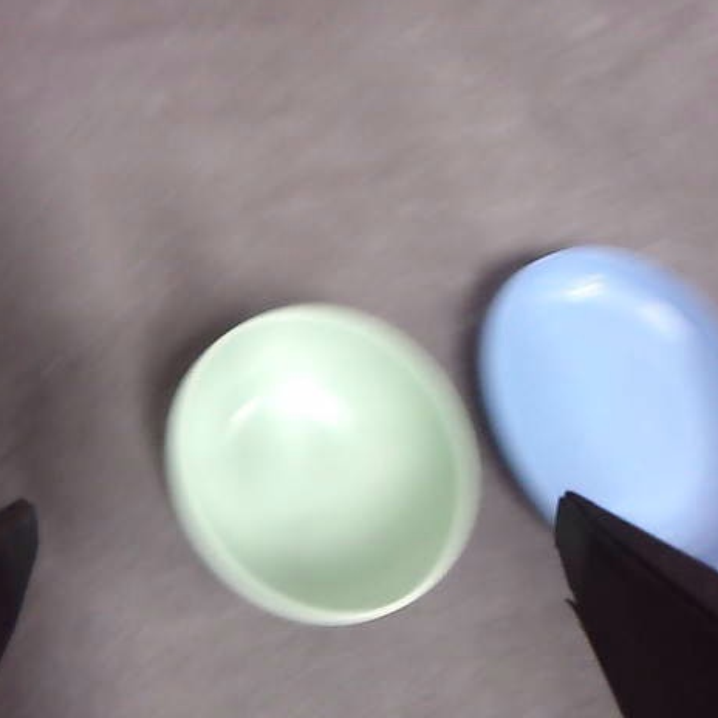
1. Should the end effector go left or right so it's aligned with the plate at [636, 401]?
Right
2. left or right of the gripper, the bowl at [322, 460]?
Right
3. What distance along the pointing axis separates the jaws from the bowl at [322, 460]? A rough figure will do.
~21 cm
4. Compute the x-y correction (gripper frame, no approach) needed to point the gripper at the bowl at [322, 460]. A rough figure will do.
Right 1 cm, down 11 cm
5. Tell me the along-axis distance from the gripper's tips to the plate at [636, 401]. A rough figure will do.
~29 cm
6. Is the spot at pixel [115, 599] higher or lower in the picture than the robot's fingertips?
Lower
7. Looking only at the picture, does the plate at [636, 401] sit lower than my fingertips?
No
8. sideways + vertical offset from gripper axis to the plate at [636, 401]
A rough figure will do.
Right 20 cm, down 11 cm
